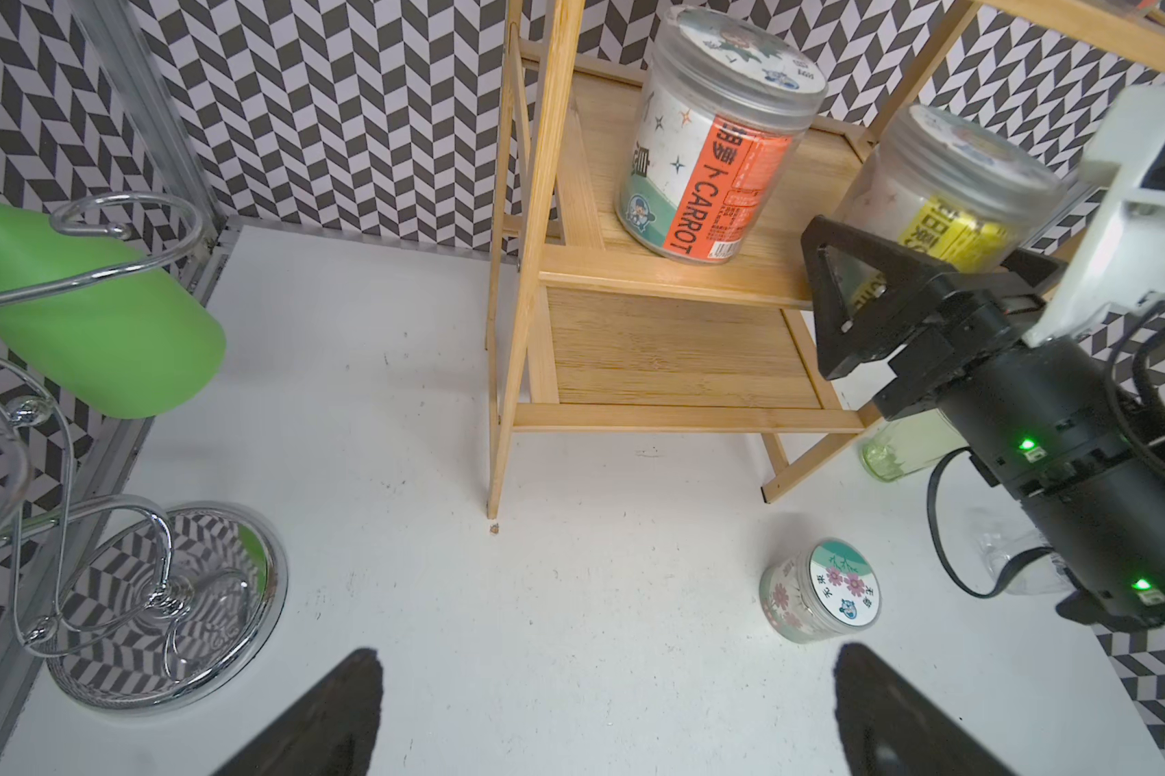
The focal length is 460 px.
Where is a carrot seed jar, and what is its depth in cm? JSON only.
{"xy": [735, 89], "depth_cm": 19.5}
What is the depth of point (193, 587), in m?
0.366
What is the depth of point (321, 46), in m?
0.459
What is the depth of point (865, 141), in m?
0.423
